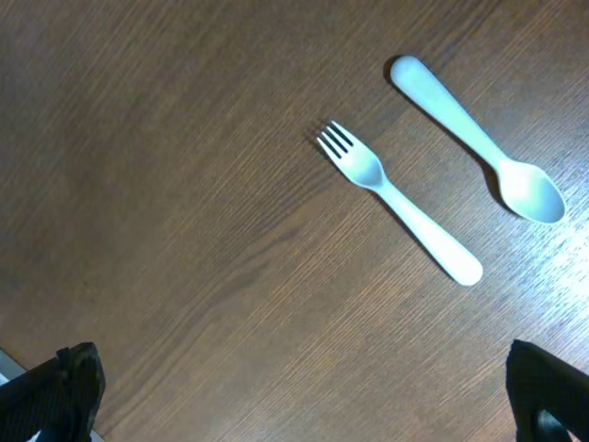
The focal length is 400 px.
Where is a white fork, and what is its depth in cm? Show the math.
Position in the image: (356, 161)
Endpoints: (324, 130), (476, 282)
Apparent size = √((476 − 324)² + (282 − 130)²) = 215 px
Actual size ≈ 16.0 cm
Depth = focal length × actual size / apparent size = 400 × 16.0 / 215 = 29.8 cm
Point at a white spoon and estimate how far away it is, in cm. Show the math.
Position in the image: (531, 195)
Endpoints: (396, 59), (557, 220)
Apparent size = √((557 − 396)² + (220 − 59)²) = 228 px
Actual size ≈ 16.1 cm
Depth = focal length × actual size / apparent size = 400 × 16.1 / 228 = 28.2 cm
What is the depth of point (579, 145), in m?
0.282
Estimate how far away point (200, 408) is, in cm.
33.9
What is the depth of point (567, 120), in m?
0.281
